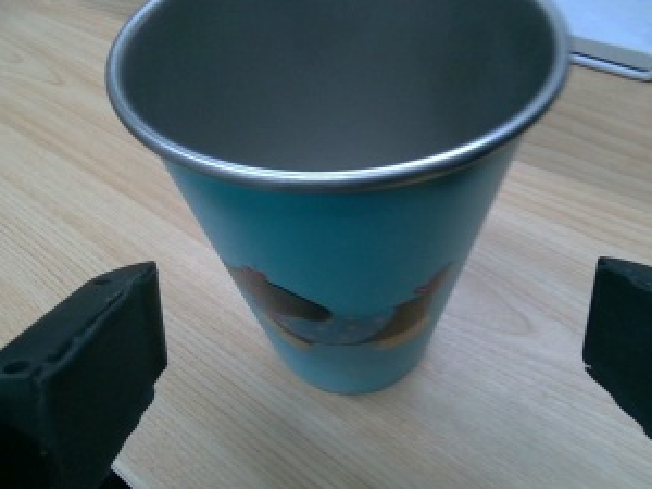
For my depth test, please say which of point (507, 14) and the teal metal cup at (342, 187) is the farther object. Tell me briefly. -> Point (507, 14) is deeper.
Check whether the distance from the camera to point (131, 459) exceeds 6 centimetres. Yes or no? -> Yes
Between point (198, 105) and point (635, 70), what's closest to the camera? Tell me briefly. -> It looks like point (198, 105) is nearer.
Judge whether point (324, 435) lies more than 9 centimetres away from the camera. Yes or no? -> Yes
